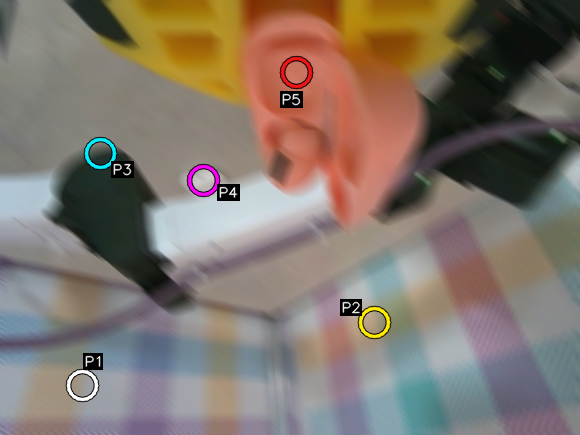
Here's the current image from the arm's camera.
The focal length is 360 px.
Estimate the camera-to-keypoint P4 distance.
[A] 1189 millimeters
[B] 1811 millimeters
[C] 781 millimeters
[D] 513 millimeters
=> D
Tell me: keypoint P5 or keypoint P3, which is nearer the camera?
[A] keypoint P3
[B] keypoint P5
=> B
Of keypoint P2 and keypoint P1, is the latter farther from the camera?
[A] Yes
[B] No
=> B
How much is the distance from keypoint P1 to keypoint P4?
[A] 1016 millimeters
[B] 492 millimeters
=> B
